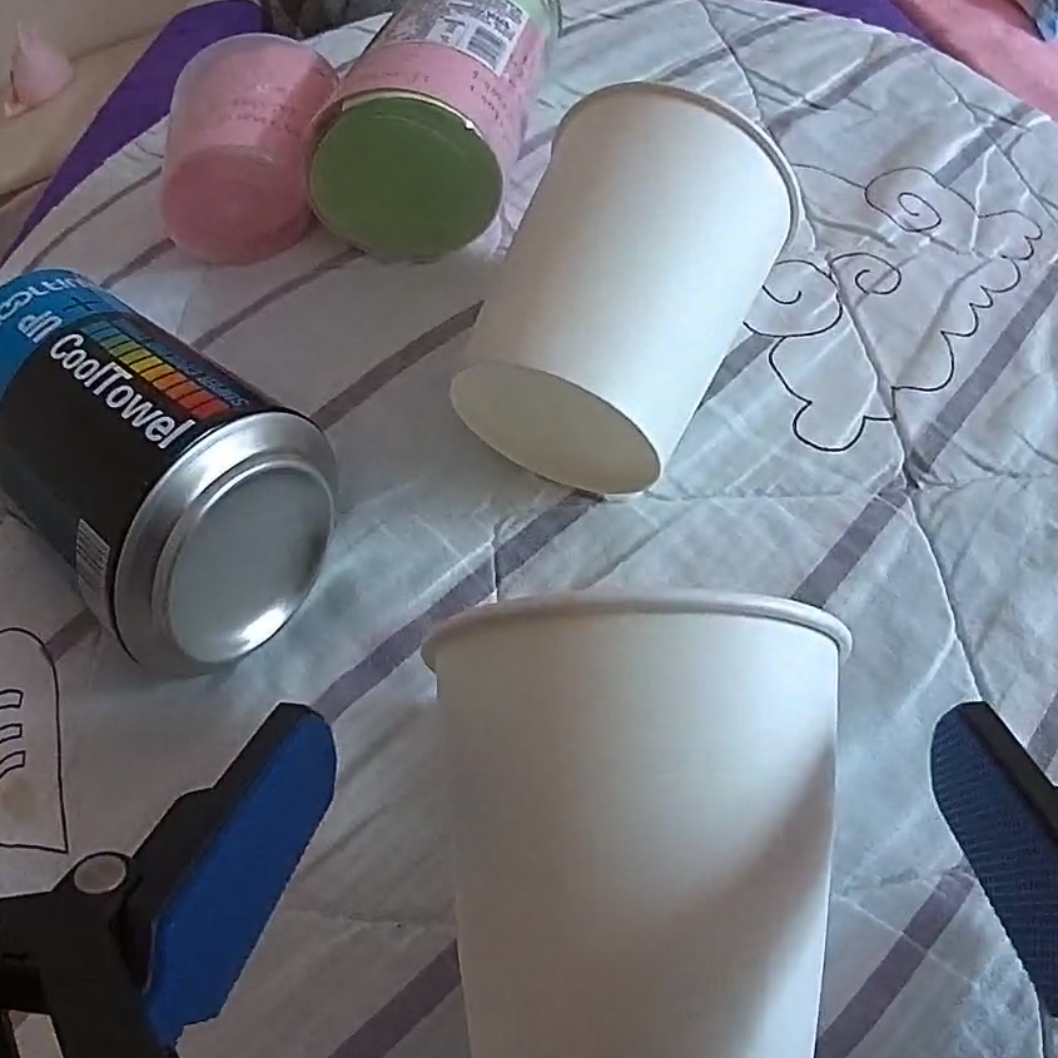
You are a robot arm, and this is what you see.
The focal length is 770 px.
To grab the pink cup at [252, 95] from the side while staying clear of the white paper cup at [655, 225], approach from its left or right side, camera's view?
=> left
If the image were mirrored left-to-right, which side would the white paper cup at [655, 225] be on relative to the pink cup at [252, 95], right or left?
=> left
